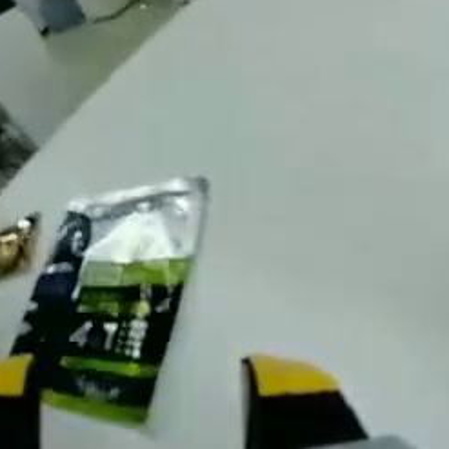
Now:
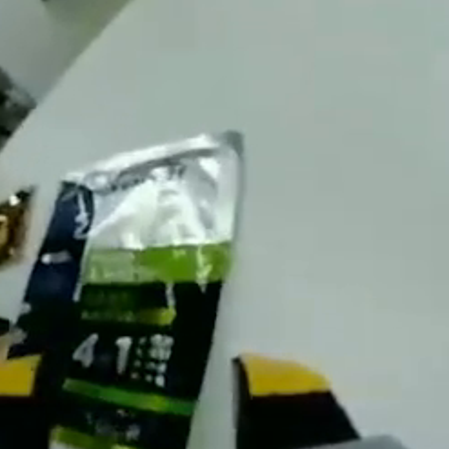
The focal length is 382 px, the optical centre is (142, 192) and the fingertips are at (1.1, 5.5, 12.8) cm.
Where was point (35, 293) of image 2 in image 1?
[41, 294]
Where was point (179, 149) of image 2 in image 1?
[159, 190]
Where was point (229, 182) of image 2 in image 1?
[195, 216]
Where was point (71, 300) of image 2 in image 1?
[70, 299]
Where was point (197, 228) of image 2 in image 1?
[168, 247]
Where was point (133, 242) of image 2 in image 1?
[120, 258]
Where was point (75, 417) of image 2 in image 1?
[67, 385]
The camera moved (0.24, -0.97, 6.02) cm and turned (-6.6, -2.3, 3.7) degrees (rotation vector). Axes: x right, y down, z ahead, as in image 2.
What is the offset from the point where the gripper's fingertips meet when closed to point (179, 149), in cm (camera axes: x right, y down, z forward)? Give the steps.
Match in image 1: (159, 190)
Lens distortion: small
With the camera's turn undone = (159, 190) rotated by (6.6, 2.3, -3.7) degrees = (173, 144)
Parallax in x = 173 - 179 = -6 px, too small to triangulate
Estimated depth ~ 19.9 cm
Right of the camera = (x - centre x) * depth / focal length = (179 - 142) * 19.9 / 382 = 1.9 cm
Down from the camera = (y - centre y) * depth / focal length = (149 - 192) * 19.9 / 382 = -2.2 cm
From the fingertips = (right, down, depth) - fingertips = (1.9, -2.2, 19.9) - (1.1, 5.5, 12.8) = (0.8, -7.7, 7.1) cm
Between the fingers? no
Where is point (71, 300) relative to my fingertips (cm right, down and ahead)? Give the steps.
Match in image 1: (70, 299)
Lens distortion: small
With the camera's turn undone = (70, 299) rotated by (6.6, 2.3, -3.7) degrees = (93, 256)
Parallax in y = 256 - 300 = -44 px
Pixels from centre = 256 - 192 = 64 px
Depth = (focal length * move down - pixels from centre * move ahead) / parallax = (382 * (-0.97) - 64 * 6.02) / (-44) = (-370.54 - 385.28) / (-44) = -755.82 / (-44) = 17.2 cm
Right of the camera ~ -3.3 cm
Down from the camera ~ 5.1 cm
From the fingertips = (right, down, depth) - fingertips = (-3.3, 5.1, 17.2) - (1.1, 5.5, 12.8) = (-4.4, -0.4, 4.4) cm
Between the fingers? no
